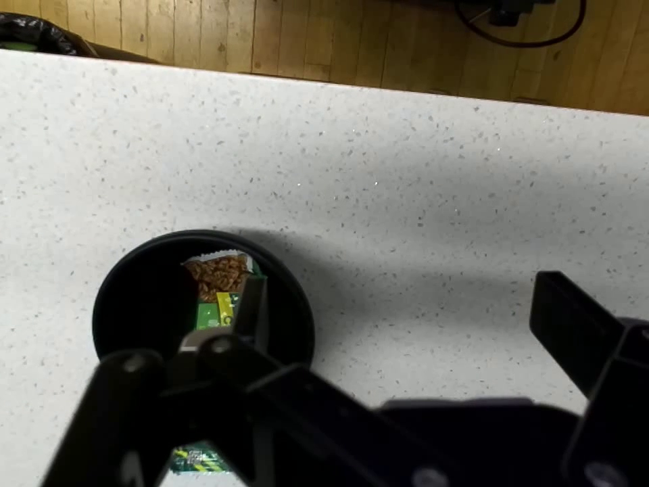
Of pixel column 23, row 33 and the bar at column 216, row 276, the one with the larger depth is pixel column 23, row 33.
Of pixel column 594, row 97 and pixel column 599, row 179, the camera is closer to pixel column 599, row 179.
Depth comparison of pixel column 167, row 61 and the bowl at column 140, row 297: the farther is pixel column 167, row 61.
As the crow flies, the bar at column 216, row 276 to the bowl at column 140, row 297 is 4.8 cm.
